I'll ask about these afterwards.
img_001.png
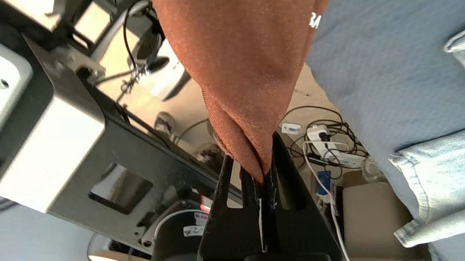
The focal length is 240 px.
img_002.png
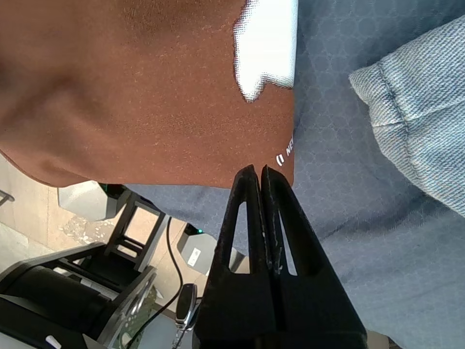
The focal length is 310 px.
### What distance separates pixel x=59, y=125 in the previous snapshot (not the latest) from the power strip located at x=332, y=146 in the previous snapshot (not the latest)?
About 46.2 inches.

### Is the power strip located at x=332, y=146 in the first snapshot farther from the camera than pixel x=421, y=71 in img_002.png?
Yes.

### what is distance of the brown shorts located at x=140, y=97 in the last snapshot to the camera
About 6.6 inches.

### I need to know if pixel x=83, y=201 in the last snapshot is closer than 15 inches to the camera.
No.

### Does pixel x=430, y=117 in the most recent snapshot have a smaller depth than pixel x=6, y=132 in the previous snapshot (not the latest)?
Yes.

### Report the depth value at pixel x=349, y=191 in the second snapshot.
About 7.2 inches.

